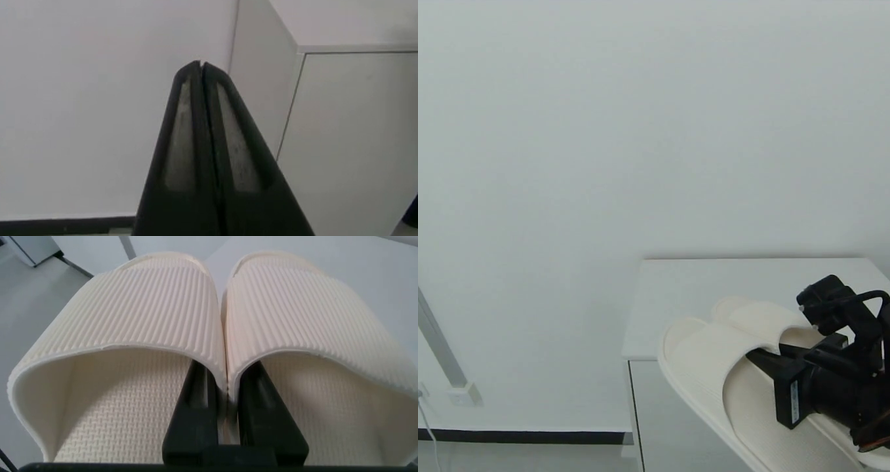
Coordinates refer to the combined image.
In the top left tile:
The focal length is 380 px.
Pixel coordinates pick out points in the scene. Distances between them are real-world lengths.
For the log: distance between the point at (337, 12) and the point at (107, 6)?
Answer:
roughly 0.385m
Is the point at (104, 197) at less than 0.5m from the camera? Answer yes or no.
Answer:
no
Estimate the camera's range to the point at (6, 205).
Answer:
roughly 0.970m
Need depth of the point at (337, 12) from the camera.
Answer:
roughly 0.487m
